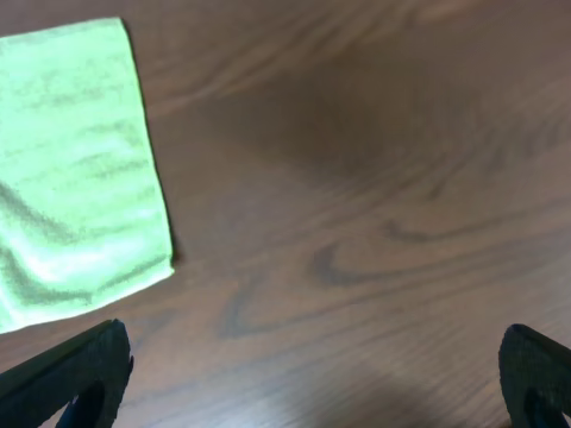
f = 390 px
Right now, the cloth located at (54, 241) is 336 mm from the gripper tips.
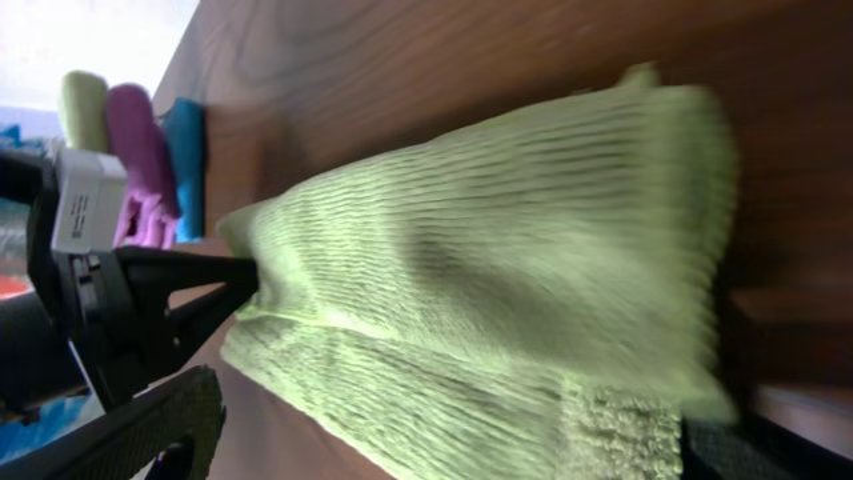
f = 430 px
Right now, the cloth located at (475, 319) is 25 mm from the gripper tips.
